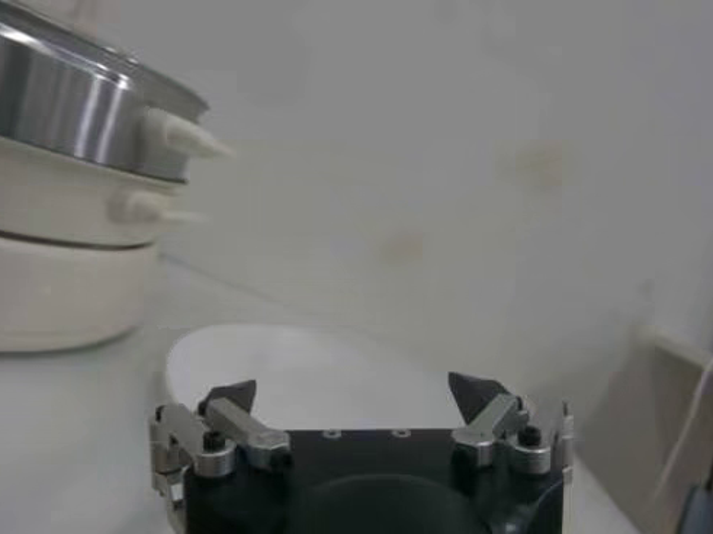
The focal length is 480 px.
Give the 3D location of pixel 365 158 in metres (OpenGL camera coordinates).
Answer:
(0.012, 0.159, -0.708)

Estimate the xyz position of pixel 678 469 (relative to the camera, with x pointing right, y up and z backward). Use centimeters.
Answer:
(40.6, -25.5, -61.2)

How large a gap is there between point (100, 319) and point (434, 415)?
0.329m

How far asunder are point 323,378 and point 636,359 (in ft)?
1.711

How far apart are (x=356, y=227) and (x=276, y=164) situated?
15.1cm

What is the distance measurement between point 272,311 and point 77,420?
1.289 ft

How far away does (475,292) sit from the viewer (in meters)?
0.727

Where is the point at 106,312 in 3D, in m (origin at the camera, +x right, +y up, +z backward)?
(-0.199, -0.036, -0.370)

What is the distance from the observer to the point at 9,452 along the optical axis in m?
0.243

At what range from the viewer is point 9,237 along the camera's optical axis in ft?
0.967

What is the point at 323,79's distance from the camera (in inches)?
27.50

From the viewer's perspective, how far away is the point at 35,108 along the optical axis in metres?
0.284

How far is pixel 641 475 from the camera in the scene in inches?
29.44

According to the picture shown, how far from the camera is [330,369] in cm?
50.2

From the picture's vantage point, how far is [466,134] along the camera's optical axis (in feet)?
2.298

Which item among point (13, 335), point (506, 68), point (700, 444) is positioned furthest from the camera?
point (506, 68)

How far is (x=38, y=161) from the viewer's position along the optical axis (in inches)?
11.29

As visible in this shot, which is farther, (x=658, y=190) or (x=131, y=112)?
(x=658, y=190)

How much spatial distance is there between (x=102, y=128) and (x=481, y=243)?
0.541m

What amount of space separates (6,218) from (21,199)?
15mm

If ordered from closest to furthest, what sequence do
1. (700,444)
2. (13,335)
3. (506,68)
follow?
(13,335) → (700,444) → (506,68)

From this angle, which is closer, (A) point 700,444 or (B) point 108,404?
(B) point 108,404
